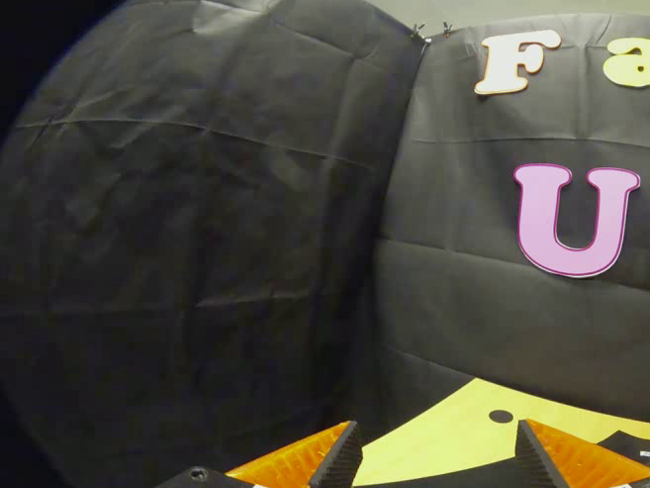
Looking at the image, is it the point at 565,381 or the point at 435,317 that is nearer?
the point at 565,381

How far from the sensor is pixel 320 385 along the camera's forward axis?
0.802 meters

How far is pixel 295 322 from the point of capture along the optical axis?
76.8 cm

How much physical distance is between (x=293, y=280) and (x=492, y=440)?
0.591 meters

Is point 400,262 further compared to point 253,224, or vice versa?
point 400,262

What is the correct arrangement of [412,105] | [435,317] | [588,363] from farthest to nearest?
[412,105]
[435,317]
[588,363]

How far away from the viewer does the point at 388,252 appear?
3.148ft

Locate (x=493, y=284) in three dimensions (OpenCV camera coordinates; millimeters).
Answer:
(411, 112, 685)

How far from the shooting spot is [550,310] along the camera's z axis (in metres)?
0.552

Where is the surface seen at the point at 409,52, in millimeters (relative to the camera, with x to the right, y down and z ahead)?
(239, -876, 1019)

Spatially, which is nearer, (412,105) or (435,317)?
(435,317)

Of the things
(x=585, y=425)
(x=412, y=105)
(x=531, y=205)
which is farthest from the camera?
(x=412, y=105)

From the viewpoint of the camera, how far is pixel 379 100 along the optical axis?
945mm

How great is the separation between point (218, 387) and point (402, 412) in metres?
0.607

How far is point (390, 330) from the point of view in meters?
0.925

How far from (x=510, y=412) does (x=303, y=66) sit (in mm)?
1078

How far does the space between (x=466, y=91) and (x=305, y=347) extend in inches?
39.98

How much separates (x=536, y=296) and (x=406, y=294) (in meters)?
0.390

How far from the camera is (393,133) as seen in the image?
1.000 metres

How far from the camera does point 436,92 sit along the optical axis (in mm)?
966

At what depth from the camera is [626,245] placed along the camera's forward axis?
0.420 metres

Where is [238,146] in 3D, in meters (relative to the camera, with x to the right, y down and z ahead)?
(-0.212, -0.245, 0.674)

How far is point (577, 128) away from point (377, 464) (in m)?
0.916
